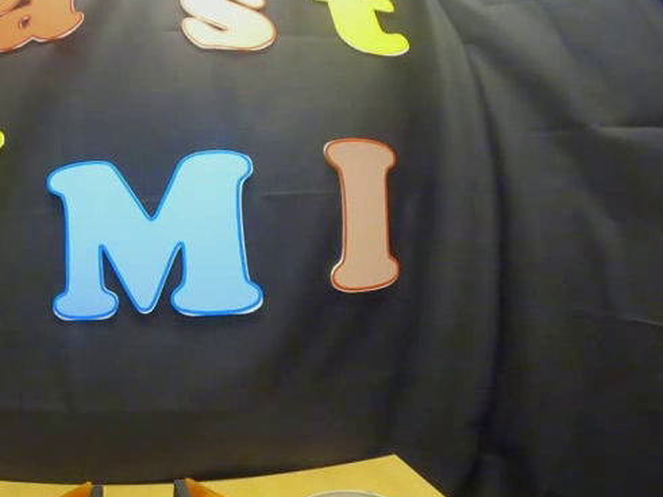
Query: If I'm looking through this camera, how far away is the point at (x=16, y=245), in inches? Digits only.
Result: 20.2
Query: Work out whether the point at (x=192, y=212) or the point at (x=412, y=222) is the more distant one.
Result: point at (x=412, y=222)
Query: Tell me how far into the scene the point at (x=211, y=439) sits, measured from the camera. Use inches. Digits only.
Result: 25.2
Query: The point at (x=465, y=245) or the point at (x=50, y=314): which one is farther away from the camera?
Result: point at (x=465, y=245)
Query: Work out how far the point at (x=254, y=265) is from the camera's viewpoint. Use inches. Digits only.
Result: 26.8
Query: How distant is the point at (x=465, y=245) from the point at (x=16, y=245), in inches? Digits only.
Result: 32.9
